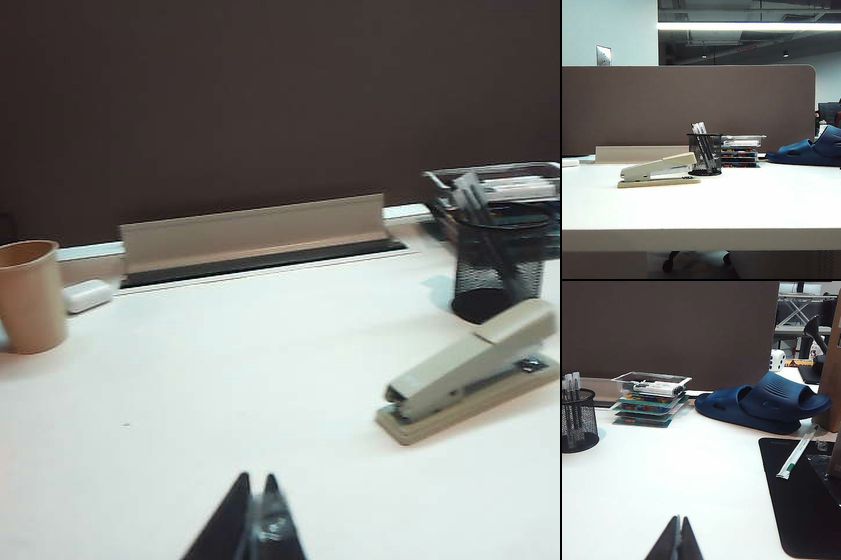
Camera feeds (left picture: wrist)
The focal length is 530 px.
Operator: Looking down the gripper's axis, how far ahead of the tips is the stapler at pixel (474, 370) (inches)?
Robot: 9.4 inches
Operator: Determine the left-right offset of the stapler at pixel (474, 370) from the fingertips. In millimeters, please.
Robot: 127 millimeters right
